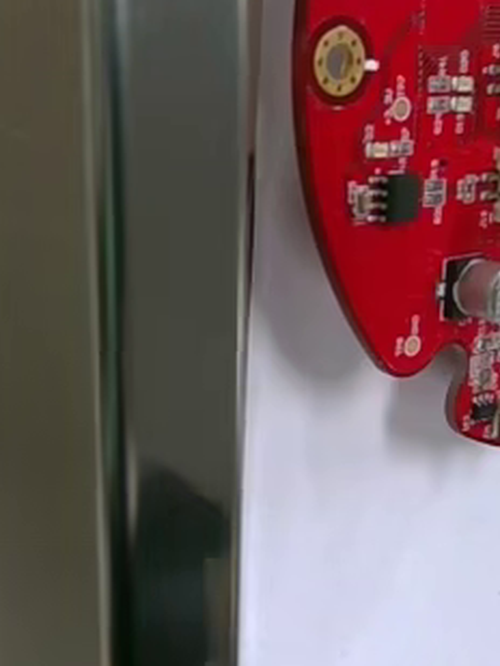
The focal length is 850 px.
In camera coordinates, pixel column 5, row 345 has a depth of 99 mm.
The distance between the lens and pixel column 481, row 78 is 115 mm.
The distance from the camera to pixel column 26, row 184 comes out to 96 mm.
